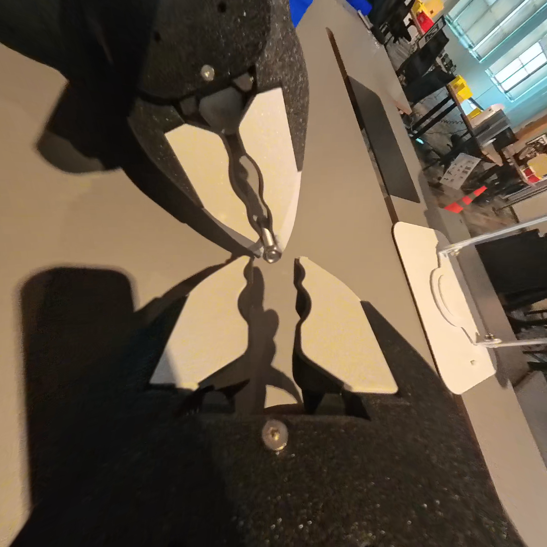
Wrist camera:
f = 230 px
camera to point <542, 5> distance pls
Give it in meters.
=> Its depth is about 4.395 meters.
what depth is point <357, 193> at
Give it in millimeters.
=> Maybe 304 millimeters.
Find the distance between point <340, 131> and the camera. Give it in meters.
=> Roughly 0.336 meters from the viewpoint.
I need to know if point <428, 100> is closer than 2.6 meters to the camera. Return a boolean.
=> False
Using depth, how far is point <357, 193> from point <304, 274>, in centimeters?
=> Best guess: 24.4 centimeters.
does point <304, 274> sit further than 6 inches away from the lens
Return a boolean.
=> False
